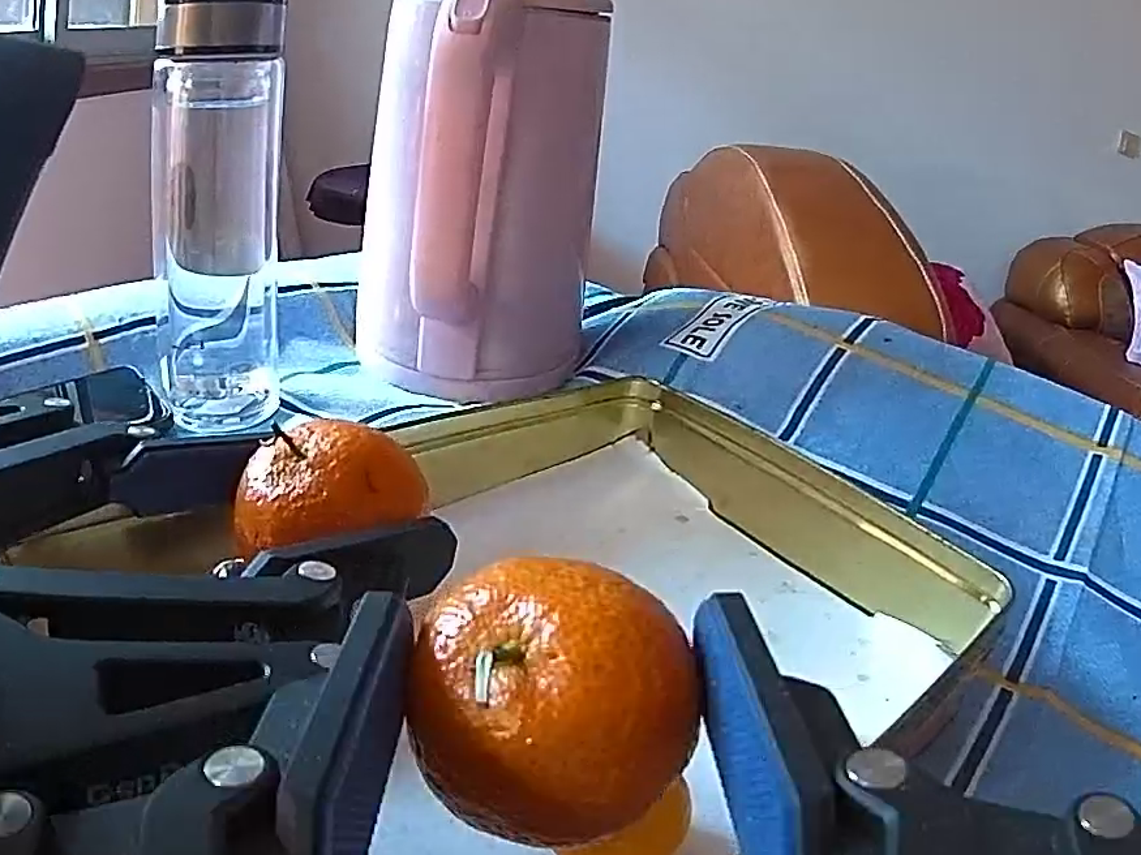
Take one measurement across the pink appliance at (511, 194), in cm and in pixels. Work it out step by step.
Actual size: about 12.4 cm
Edge pixels: (370, 181), (592, 202)
Size in the image = sqrt((592 - 370)^2 + (202 - 181)^2) = 223 px
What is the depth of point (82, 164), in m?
1.447
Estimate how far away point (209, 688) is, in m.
0.103
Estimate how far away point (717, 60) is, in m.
2.250
